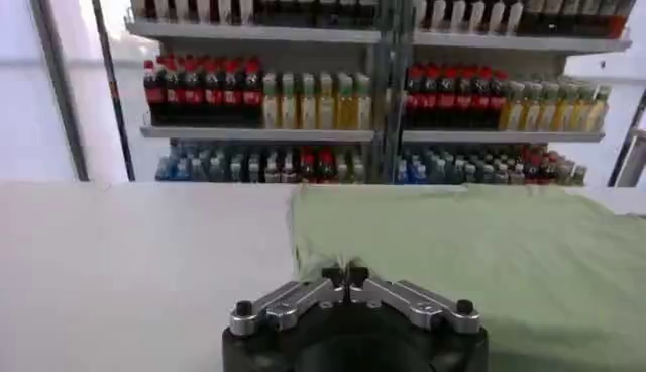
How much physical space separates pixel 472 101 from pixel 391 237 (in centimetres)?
107.0

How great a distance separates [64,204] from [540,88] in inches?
61.61

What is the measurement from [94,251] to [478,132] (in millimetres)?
1323

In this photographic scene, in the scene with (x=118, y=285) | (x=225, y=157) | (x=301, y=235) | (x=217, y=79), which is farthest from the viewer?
(x=225, y=157)

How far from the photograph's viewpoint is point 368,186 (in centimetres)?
63.1

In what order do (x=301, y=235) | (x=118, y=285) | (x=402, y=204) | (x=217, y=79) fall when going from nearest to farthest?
(x=118, y=285) < (x=301, y=235) < (x=402, y=204) < (x=217, y=79)

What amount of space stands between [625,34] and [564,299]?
1.511 m

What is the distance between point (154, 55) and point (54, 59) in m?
0.596

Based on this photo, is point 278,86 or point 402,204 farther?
point 278,86

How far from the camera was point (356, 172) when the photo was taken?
1.367 m

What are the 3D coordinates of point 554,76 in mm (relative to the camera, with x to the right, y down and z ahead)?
(1058, -522, 1514)

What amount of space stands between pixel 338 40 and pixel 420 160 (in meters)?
0.629

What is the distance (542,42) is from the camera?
4.100 ft

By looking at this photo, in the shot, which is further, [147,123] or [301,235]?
[147,123]

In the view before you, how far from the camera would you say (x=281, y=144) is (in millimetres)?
1546

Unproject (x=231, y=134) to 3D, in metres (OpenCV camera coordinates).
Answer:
(-0.348, -0.208, 1.255)

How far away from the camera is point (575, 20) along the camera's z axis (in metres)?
1.274

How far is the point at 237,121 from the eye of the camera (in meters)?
1.274

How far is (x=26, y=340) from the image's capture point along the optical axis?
0.292 m

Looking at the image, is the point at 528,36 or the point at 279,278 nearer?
the point at 279,278

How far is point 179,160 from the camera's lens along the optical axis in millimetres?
1388

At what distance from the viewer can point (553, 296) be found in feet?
1.191

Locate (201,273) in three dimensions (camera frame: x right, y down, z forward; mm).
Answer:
(-141, 96, 383)
